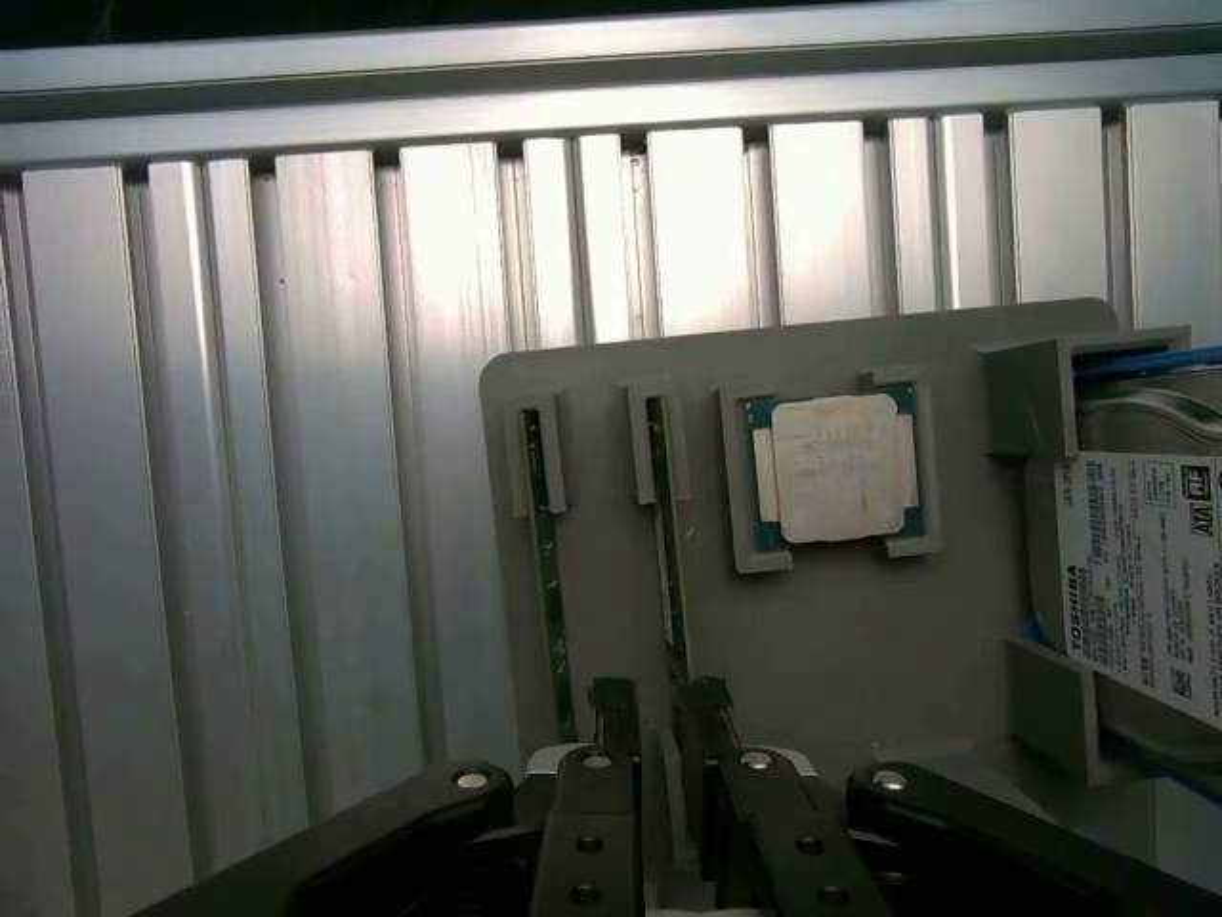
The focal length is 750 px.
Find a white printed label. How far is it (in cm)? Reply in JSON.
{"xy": [1135, 514], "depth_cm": 18.7}
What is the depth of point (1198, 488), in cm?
16.7
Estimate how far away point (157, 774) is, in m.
0.245
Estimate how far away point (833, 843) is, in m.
0.083
